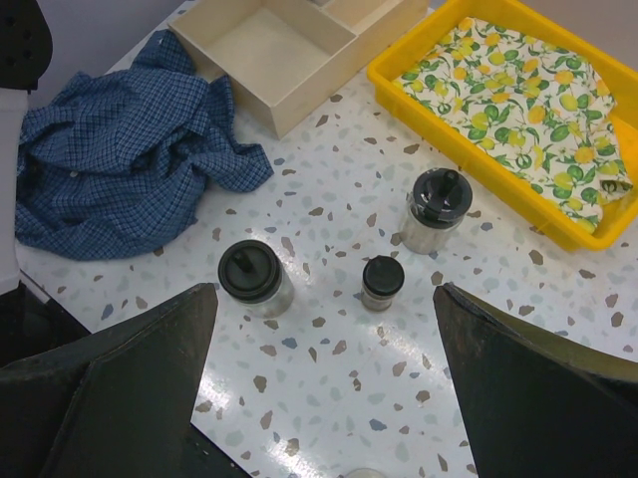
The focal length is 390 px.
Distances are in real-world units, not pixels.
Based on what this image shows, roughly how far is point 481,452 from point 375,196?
44.3 cm

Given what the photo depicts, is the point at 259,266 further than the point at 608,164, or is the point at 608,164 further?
the point at 608,164

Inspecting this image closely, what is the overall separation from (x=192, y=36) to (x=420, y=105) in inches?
14.44

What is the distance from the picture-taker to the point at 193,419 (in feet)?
1.46

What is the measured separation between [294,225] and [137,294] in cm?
22.0

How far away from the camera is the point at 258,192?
1.773 ft

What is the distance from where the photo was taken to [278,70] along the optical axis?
0.60 meters

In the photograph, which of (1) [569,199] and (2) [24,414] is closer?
(2) [24,414]

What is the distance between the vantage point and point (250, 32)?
0.63 metres

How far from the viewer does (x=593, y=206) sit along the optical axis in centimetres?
47.7

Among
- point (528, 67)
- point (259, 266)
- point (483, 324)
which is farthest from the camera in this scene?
point (528, 67)

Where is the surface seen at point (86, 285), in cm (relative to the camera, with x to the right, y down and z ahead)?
(-31.4, 5.2, 50.7)

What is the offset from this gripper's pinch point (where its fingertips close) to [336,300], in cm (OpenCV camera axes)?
(1.3, 5.0, 33.5)

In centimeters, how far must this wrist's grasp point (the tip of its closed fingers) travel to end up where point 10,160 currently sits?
33.6

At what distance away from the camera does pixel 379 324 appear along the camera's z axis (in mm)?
472

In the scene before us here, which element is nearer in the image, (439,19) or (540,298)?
(540,298)

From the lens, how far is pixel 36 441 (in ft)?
0.20

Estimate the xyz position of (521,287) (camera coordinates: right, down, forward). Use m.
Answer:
(0.240, 0.052, 0.480)

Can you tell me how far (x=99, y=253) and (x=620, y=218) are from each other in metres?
0.63

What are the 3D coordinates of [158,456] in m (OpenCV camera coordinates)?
(-0.044, 0.055, 0.100)

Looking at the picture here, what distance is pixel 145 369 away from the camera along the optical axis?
0.09 m

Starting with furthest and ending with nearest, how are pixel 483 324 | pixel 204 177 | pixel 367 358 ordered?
pixel 204 177
pixel 367 358
pixel 483 324

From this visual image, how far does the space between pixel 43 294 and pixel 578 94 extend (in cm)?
73.4

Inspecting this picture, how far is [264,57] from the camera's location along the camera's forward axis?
24.14 inches

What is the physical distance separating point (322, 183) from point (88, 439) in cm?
48.5

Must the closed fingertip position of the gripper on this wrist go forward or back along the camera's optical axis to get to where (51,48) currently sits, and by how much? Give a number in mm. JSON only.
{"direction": "forward", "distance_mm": 160}

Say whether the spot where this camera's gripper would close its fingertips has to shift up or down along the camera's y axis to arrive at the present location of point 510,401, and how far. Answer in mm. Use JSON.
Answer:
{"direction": "down", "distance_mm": 17}
